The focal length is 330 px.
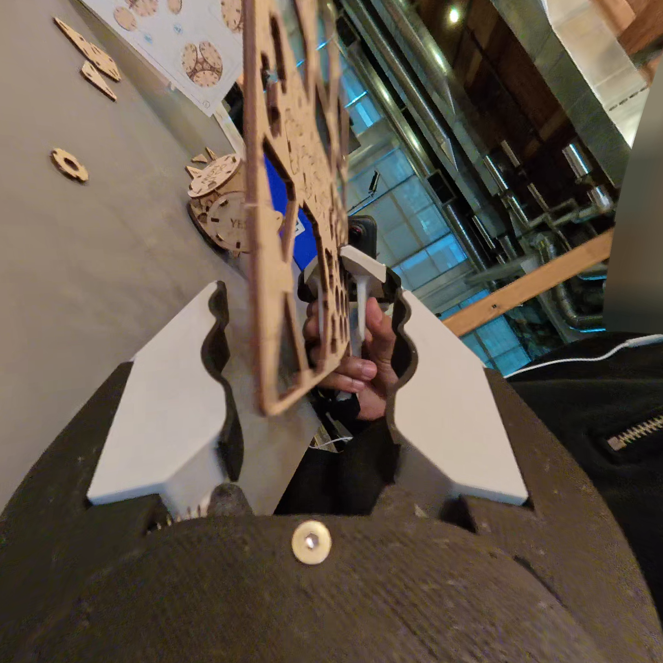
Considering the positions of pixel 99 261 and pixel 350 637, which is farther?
pixel 99 261

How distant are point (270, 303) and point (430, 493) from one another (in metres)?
0.055

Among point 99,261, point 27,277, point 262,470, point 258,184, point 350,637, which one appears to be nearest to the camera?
point 350,637

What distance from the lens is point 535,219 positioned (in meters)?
4.027

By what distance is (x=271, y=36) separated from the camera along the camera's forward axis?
81 mm

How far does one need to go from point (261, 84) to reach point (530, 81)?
462.6 cm

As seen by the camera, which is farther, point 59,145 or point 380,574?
point 59,145

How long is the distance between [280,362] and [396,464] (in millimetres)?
179

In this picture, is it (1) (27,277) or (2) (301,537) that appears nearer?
(2) (301,537)

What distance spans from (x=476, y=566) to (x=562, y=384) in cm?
23.4

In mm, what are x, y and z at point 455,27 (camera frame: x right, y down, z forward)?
(1480, -3664, 3874)

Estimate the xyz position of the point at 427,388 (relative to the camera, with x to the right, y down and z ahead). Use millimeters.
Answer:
(24, 14, 85)

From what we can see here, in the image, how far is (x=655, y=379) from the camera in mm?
217

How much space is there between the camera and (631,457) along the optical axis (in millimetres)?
174

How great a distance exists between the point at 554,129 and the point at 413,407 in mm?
4508

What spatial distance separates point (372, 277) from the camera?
0.745 ft

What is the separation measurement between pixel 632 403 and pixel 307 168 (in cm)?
22.5

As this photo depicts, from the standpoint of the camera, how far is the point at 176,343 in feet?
0.312

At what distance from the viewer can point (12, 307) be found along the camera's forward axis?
0.102m

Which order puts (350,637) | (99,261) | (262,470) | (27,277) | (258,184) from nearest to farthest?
(350,637)
(258,184)
(27,277)
(99,261)
(262,470)

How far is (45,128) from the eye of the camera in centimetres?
15.9

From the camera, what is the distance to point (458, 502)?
0.065m

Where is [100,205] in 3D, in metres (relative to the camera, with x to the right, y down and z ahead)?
(-0.125, -0.068, 0.169)
